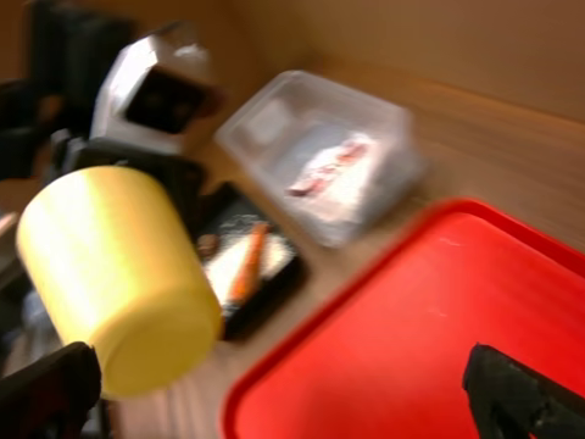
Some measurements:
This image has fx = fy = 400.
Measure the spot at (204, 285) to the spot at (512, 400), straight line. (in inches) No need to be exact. 4 inches
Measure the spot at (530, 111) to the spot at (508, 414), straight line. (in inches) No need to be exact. 22 inches
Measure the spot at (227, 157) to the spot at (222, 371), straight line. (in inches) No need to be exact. 19 inches
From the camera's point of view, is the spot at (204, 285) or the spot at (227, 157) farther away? the spot at (227, 157)
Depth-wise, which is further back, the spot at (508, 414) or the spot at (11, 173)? the spot at (11, 173)
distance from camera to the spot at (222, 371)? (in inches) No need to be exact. 21 inches
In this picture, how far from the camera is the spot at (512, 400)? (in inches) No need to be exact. 3 inches
